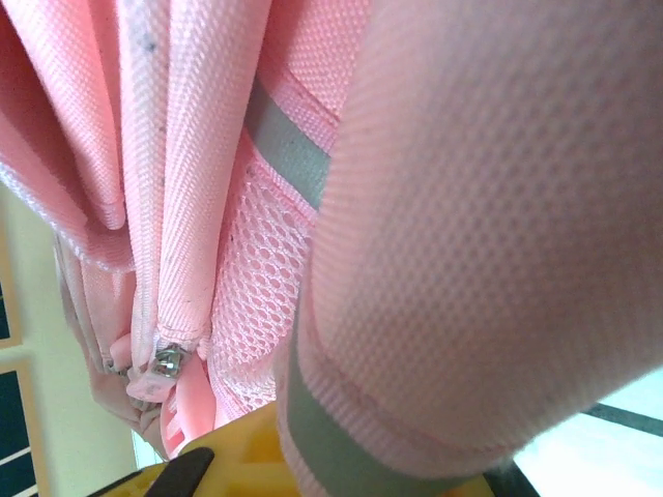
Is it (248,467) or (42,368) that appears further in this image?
(42,368)

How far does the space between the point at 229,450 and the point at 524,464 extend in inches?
3.59

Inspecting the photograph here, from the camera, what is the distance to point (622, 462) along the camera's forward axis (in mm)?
95

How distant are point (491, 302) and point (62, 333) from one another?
2.006 ft

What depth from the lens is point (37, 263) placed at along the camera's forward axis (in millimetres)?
512

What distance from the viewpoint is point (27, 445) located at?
20.27 inches

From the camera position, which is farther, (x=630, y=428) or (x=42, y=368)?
(x=42, y=368)

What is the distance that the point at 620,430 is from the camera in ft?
0.307

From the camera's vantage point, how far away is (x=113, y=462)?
56.6 cm

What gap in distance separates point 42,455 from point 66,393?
0.265ft

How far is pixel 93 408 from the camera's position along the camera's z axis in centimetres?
54.9

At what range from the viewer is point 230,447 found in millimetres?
63

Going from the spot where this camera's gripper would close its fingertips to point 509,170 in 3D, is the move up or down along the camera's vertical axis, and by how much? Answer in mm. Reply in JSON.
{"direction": "up", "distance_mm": 44}

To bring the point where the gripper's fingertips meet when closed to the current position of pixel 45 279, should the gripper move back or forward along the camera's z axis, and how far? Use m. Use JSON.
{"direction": "forward", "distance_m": 0.423}

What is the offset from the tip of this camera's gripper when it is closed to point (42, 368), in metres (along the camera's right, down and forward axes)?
(-0.371, 0.113, 0.426)

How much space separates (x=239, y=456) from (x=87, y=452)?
0.631 metres

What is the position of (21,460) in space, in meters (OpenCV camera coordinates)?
(-0.391, 0.262, 0.512)

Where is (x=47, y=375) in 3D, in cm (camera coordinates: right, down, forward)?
(-36.6, 15.8, 52.1)

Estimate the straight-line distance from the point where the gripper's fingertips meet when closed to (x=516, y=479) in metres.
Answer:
0.045

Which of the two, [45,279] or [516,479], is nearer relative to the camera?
[516,479]

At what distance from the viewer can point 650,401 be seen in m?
0.088

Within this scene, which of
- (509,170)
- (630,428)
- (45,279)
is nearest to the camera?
(509,170)

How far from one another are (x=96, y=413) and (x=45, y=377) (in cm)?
8.2

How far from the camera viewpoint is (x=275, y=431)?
2.68 inches

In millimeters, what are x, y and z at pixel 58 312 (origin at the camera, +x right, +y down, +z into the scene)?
(-352, 77, 523)

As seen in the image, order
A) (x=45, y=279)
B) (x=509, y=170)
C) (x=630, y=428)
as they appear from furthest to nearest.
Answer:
(x=45, y=279) > (x=630, y=428) > (x=509, y=170)

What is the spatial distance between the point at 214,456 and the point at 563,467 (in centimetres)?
9.4
